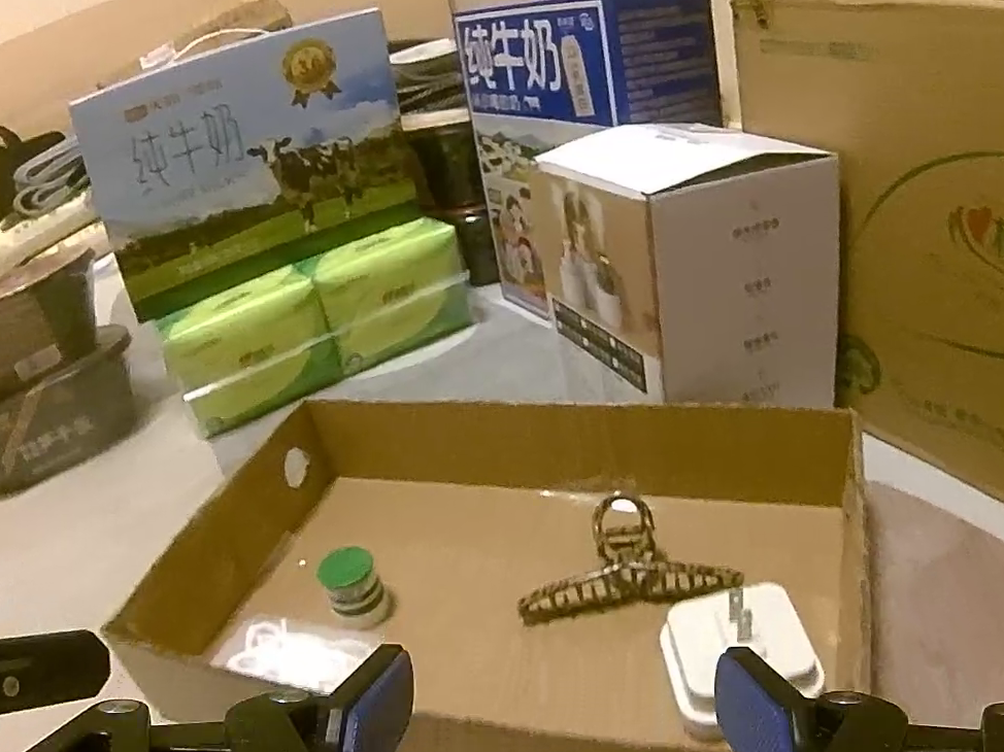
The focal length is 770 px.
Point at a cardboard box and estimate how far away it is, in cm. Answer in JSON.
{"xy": [689, 245], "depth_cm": 36.5}
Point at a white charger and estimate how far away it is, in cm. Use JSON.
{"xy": [758, 617], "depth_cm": 31.9}
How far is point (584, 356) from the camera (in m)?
0.471
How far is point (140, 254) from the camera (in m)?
0.541
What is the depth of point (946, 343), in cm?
38.6
